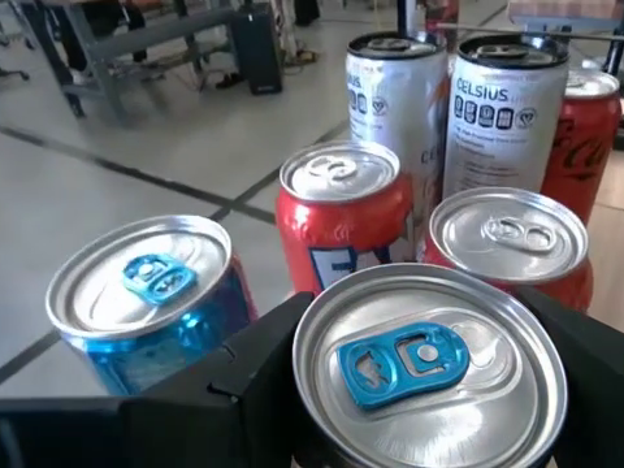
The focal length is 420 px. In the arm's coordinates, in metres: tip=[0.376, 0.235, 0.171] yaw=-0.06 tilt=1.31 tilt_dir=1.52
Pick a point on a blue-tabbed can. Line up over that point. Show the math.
Blue-tabbed can: at (428, 360)
Where the gripper would land: (414, 311)
Error right in the picture ≈ 0.001 m
Error up in the picture ≈ -0.024 m
Picture right, in the arm's axes = (cos(yaw), sin(yaw)) = (cos(-0.06), sin(-0.06)) = (0.998, -0.060)
Picture up, in the arm's axes = (-sin(yaw), cos(yaw)) = (0.060, 0.998)
Move = error right × picture right + error up × picture up = 0.001 × (0.998, -0.060) + (-0.024) × (0.060, 0.998) = (0.000, -0.024) m
Target = tip + move = (0.376, 0.235) + (0.000, -0.024) = (0.376, 0.211) m
Length of the move = √(0.000² + (-0.024)²) = 0.024 m
Lined up before moving (within 0.02 m)? 0.024 ≥ 0.02, so no
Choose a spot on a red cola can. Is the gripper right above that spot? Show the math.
Red cola can: at (586, 130)
Where the gripper would land: (414, 311)
Error right in the picture ≈ 0.116 m
Error up in the picture ≈ 0.164 m
Picture right, in the arm's axes = (cos(yaw), sin(yaw)) = (cos(-0.06), sin(-0.06)) = (0.998, -0.060)
Picture up, in the arm's axes = (-sin(yaw), cos(yaw)) = (0.060, 0.998)
Move = error right × picture right + error up × picture up = 0.116 × (0.998, -0.060) + 0.164 × (0.060, 0.998) = (0.126, 0.157) m
Target = tip + move = (0.376, 0.235) + (0.126, 0.157) = (0.502, 0.392) m
Length of the move = √(0.126² + 0.157²) = 0.201 m
Lined up (within 0.02 m)? 0.201 ≥ 0.02, so no
